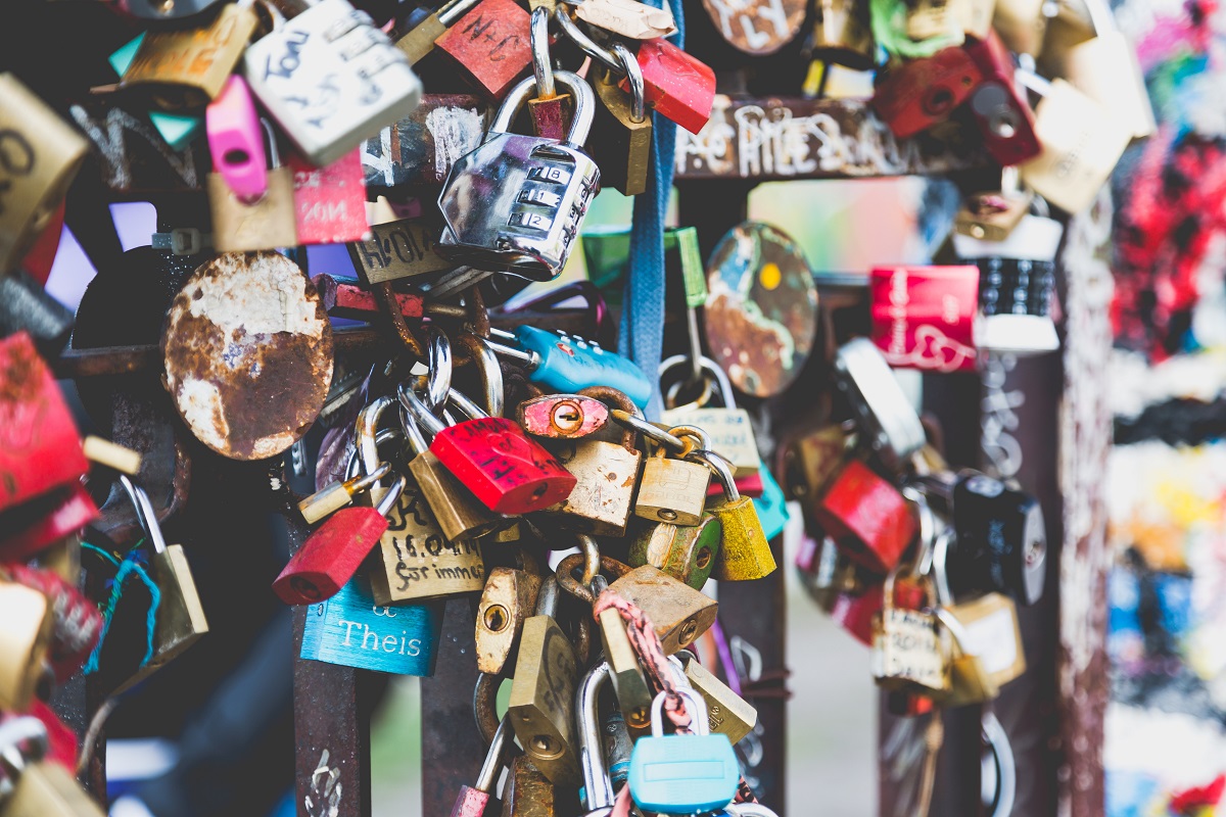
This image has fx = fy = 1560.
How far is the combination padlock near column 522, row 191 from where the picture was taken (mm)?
around 499 mm
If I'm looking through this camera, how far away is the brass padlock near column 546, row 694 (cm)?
around 49.2 cm
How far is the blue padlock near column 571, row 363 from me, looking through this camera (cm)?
around 55.6 cm
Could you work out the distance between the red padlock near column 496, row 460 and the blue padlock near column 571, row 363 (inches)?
around 2.8 in
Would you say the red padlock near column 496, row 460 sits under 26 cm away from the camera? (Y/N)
N
